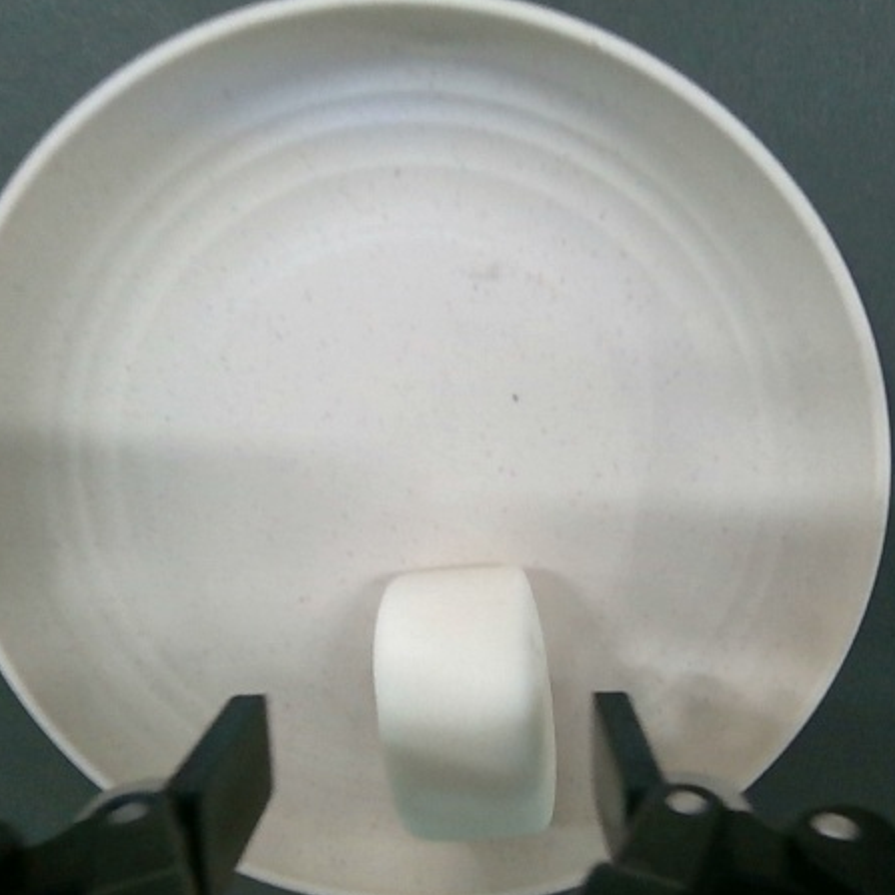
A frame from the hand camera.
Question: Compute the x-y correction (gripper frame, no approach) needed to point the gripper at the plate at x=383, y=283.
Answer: Move 0.012 metres left and 0.103 metres up.

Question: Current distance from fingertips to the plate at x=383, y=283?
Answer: 0.105 metres from the fingertips.

